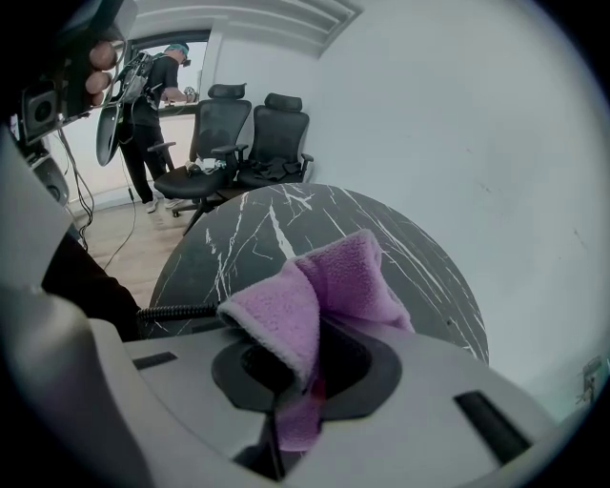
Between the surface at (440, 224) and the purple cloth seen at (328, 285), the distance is 623mm.
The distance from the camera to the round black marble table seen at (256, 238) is 249mm.
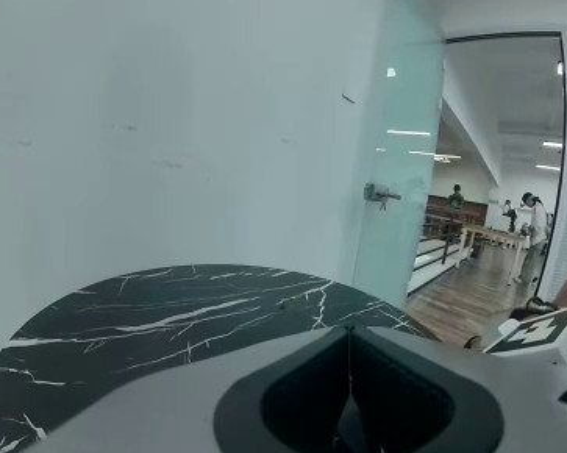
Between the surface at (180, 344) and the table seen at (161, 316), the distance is 94mm.
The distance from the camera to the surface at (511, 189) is 2751mm.
